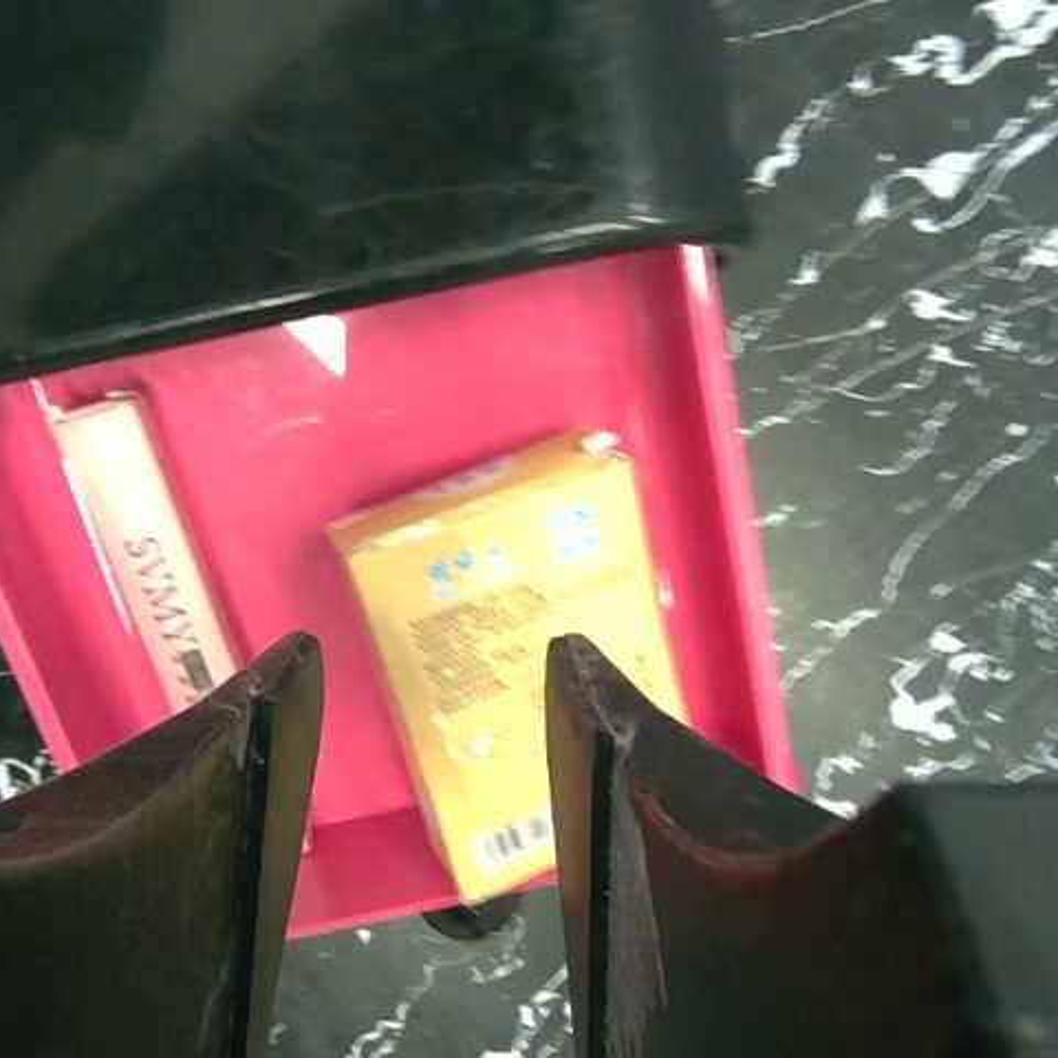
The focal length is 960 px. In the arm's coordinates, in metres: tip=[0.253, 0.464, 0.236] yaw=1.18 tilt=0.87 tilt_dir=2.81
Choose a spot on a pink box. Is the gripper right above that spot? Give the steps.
Pink box: at (316, 413)
Spot straight below the gripper: (451, 620)
Offset right in the picture ≈ -0.033 m
Offset up in the picture ≈ 0.047 m
Picture right, in the arm's axes = (cos(yaw), sin(yaw)) = (cos(1.18), sin(1.18)) = (0.381, 0.925)
Picture up, in the arm's axes = (-sin(yaw), cos(yaw)) = (-0.925, 0.381)
Move = offset right · picture right + offset up · picture up = -0.033 · (0.381, 0.925) + 0.047 · (-0.925, 0.381) = (-0.056, -0.013) m
Goal = tip + move = (0.253, 0.464) + (-0.056, -0.013) = (0.197, 0.451) m
Length of the move = √((-0.056)² + (-0.013)²) = 0.057 m
Lined up (within 0.02 m)? 0.057 ≥ 0.02, so no
